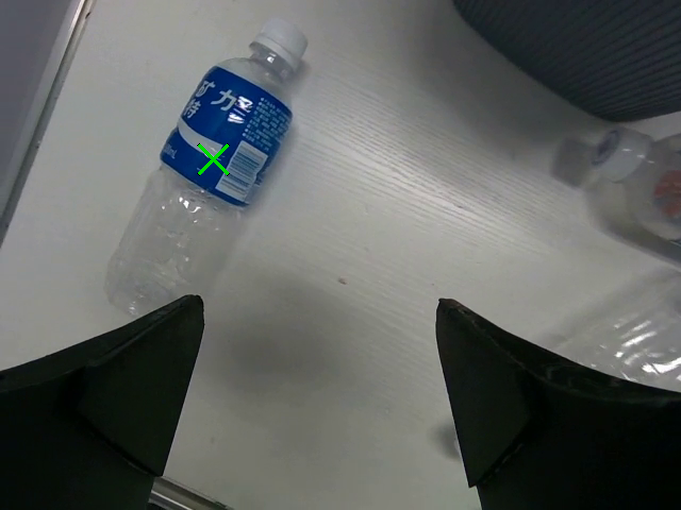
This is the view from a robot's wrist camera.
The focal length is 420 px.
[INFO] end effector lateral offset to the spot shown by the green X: 7 cm to the left
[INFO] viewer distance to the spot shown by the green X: 25 cm
